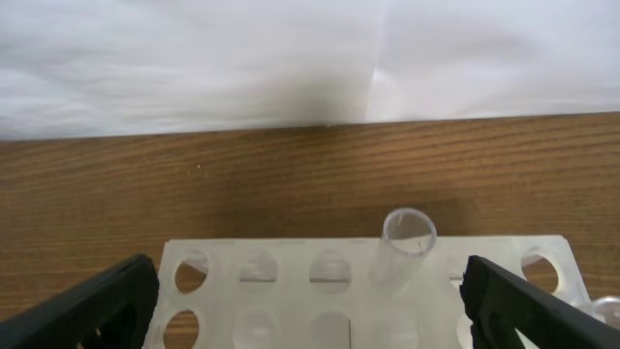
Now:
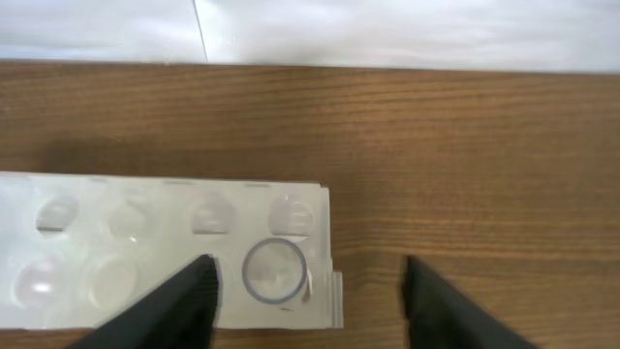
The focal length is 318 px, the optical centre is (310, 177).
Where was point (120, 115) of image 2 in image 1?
[296, 176]
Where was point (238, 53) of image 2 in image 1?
[395, 112]
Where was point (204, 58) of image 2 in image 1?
[362, 118]
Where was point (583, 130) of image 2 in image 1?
out of view
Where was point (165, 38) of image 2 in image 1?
[335, 105]
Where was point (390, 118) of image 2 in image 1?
[557, 167]
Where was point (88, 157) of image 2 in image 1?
[276, 215]
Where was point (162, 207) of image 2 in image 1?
[434, 278]
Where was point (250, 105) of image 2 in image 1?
[411, 160]
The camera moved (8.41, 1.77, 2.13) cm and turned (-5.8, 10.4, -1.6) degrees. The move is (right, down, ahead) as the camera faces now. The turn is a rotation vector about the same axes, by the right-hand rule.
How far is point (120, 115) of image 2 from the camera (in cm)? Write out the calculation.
Same point in image 1: (296, 176)
Lens distortion: small
With the camera's turn undone = (296, 176) rotated by (5.8, -10.4, 1.6) degrees = (237, 142)
Disparity in x = 237 − 120 = 117 px
Pixels from centre = 237 − 310 = -73 px
Depth = (focal length × move right − pixels from centre × move ahead) ÷ disparity = (318 × 8.41 − (-73) × 2.13) ÷ 117 = (2674.38 − (-155.49)) ÷ 117 = 2829.87 ÷ 117 = 24.2 cm
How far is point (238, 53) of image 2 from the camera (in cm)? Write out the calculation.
Same point in image 1: (395, 112)
Lens distortion: small
With the camera's turn undone = (395, 112) rotated by (5.8, -10.4, 1.6) degrees = (339, 82)
Disparity in x = 339 − 238 = 101 px
Pixels from centre = 339 − 310 = 29 px
Depth = (focal length × move right − pixels from centre × move ahead) ÷ disparity = (318 × 8.41 − 29 × 2.13) ÷ 101 = (2674.38 − 61.77) ÷ 101 = 2612.61 ÷ 101 = 25.9 cm
